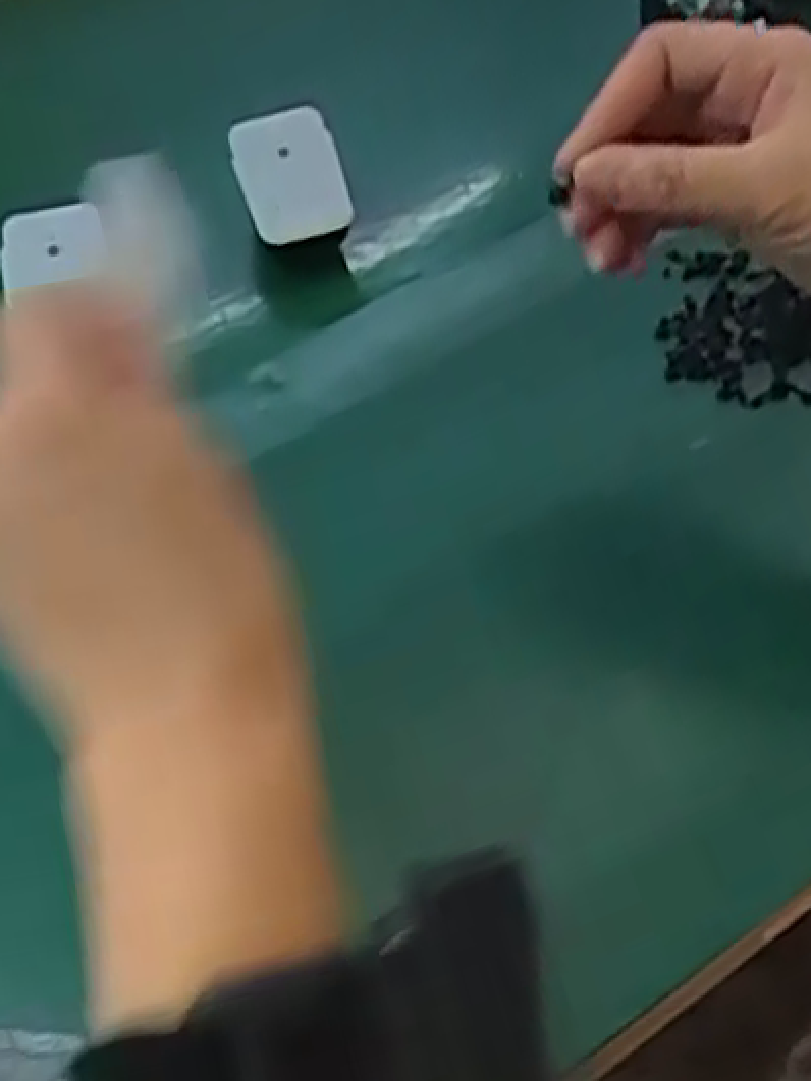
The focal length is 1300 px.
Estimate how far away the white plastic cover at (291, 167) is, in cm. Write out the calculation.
Endpoints: (272, 113), (309, 240)
Actual size ≈ 6.0 cm
Size in pixels = √((309 - 272)² + (240 - 113)²) = 132 px
Depth = focal length · actual size / size in pixels = 1300 · 6.0 / 132 = 59.1 cm
